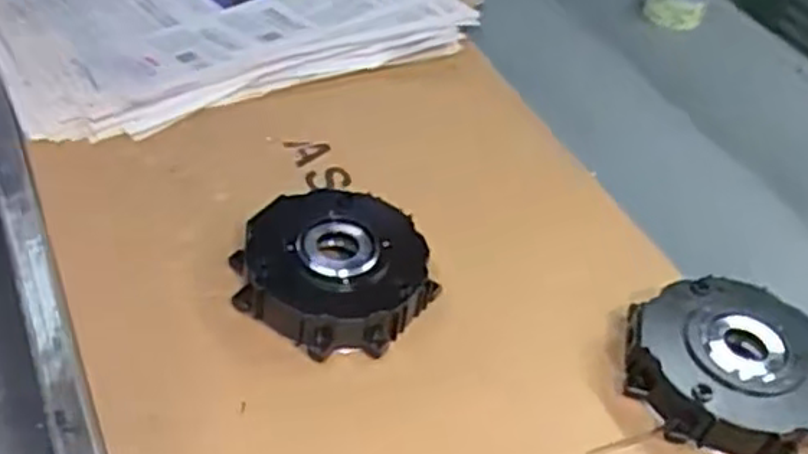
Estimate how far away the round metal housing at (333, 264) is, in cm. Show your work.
Endpoints: (233, 295), (437, 295)
Actual span: about 19.4 cm
Apparent span = 437 - 233 = 204 px
Focal length: about 860 px
Distance = focal length * actual span / apparent span = 860 * 19.4 / 204 = 81.8 cm
